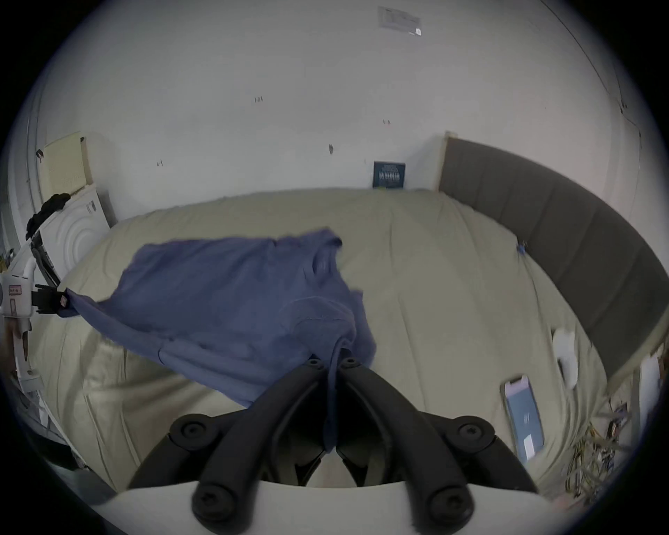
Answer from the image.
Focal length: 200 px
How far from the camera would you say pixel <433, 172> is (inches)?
36.7

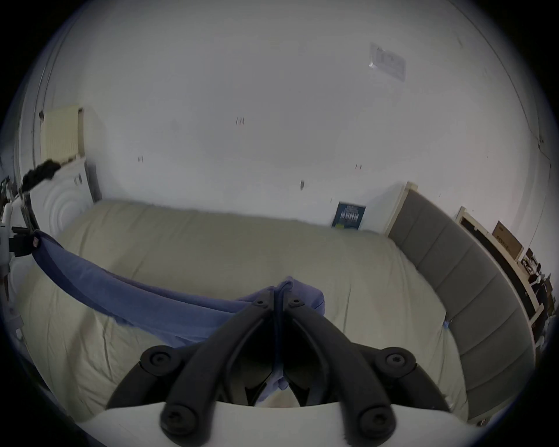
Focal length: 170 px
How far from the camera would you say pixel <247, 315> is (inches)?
3.1

